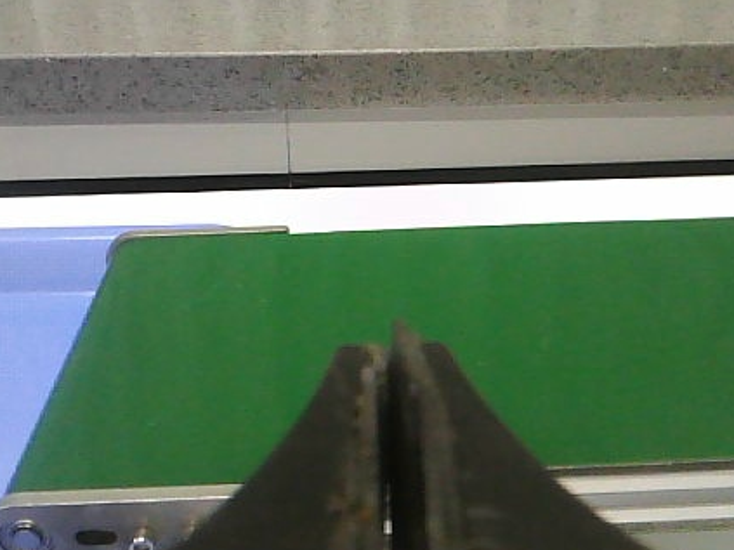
Quick sanity check: pixel [434, 177] more than 40cm out from the camera? Write 1 for yes and 0 for no.
1
Find the distance between pixel [670, 443] and the camera. [cm]
26.9
Compare pixel [304, 493] with pixel [146, 392]: which one is closer to the camera?
pixel [304, 493]
